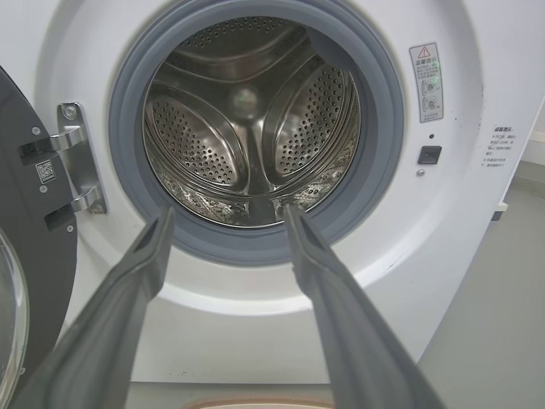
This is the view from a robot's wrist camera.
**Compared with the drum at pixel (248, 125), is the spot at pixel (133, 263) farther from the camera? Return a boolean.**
false

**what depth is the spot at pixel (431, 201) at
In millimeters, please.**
383 mm

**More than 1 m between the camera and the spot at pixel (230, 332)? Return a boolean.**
false

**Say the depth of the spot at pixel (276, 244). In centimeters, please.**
41.7 cm

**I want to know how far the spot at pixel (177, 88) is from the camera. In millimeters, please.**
641 mm

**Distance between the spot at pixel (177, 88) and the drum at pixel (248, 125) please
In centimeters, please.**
19.2 cm

